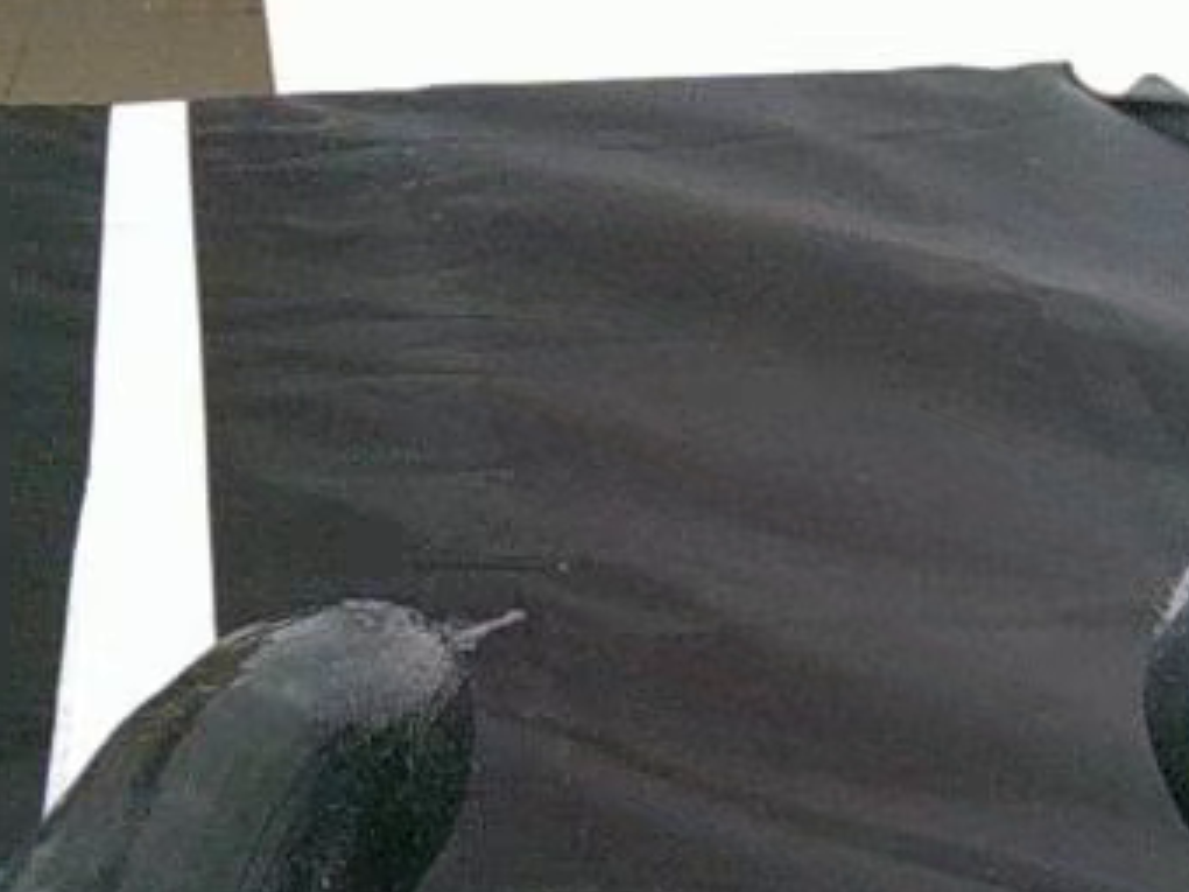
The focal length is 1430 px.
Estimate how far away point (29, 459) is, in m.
0.314
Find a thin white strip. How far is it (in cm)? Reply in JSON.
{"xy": [138, 439], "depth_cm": 32.2}
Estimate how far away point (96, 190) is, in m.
0.417
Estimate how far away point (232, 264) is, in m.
0.387
